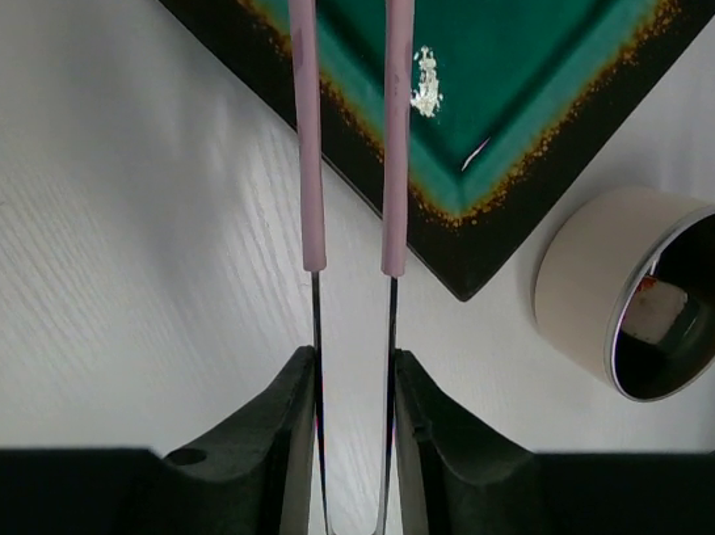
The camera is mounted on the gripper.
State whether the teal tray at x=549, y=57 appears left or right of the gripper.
right
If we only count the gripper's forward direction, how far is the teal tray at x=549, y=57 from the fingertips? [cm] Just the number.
15.8
